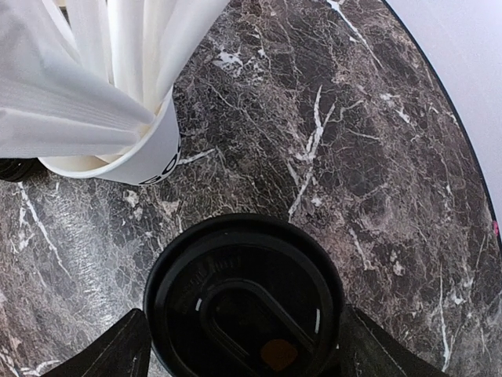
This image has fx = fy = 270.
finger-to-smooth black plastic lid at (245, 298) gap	0.01 m
